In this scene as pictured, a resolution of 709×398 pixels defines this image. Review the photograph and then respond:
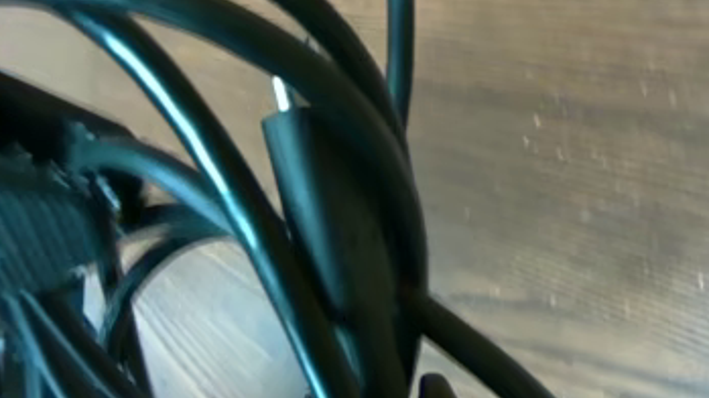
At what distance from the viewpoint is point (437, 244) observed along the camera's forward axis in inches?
13.75

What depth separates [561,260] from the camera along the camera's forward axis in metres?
0.285

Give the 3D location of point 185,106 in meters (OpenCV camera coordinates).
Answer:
(-0.019, -0.010, 0.075)

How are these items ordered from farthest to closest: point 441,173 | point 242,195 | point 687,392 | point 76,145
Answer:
point 441,173 > point 687,392 > point 76,145 > point 242,195

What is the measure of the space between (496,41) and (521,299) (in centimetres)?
12.4

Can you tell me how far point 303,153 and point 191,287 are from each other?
561 millimetres

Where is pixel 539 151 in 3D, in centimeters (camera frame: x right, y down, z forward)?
(8.4, -2.2, 29.4)

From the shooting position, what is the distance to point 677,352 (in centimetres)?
24.3

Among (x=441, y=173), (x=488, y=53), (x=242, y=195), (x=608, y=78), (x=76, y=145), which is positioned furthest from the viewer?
(x=441, y=173)

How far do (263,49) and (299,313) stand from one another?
2.9 centimetres

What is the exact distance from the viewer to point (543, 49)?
0.290 metres

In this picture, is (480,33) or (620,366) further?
(480,33)

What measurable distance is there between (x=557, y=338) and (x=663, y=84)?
11.8 centimetres

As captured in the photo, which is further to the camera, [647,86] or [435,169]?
[435,169]

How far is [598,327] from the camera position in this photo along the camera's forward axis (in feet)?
0.889

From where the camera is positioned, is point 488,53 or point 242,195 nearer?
point 242,195

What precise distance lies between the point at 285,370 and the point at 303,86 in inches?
16.82

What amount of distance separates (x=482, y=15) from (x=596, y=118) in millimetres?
86

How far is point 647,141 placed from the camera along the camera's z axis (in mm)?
251

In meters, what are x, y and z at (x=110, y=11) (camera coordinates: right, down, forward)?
(-0.027, -0.021, 0.074)

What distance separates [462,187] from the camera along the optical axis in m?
0.333

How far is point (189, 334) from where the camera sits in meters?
0.616

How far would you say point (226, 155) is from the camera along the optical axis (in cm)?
7.4
